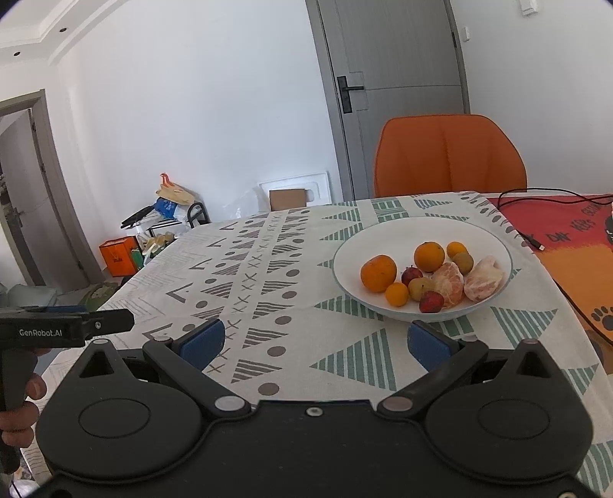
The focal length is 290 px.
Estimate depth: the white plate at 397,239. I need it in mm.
377 mm
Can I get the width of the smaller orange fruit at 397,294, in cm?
2.4 cm
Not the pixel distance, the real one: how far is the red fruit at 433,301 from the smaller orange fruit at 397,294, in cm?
3.9 cm
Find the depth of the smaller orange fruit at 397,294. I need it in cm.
27.7 cm
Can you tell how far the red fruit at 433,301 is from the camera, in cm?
24.9 cm
